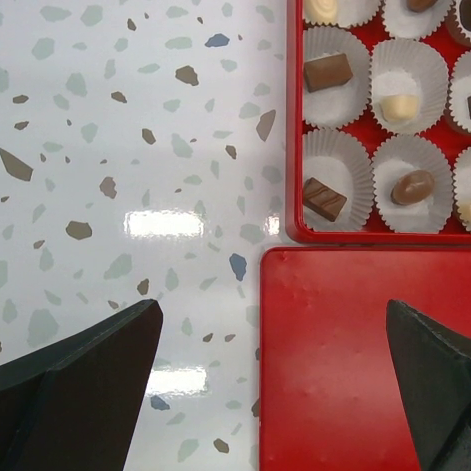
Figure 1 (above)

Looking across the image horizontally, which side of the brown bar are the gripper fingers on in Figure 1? left
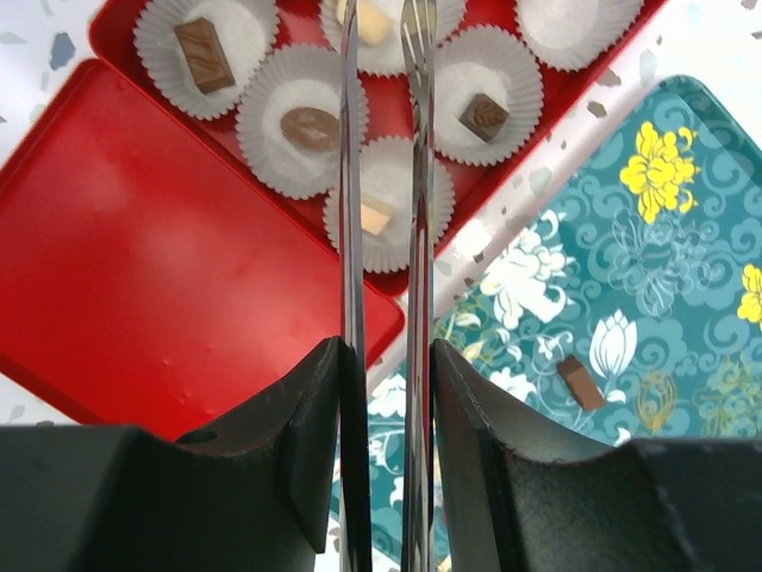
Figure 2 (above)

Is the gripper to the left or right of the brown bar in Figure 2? right
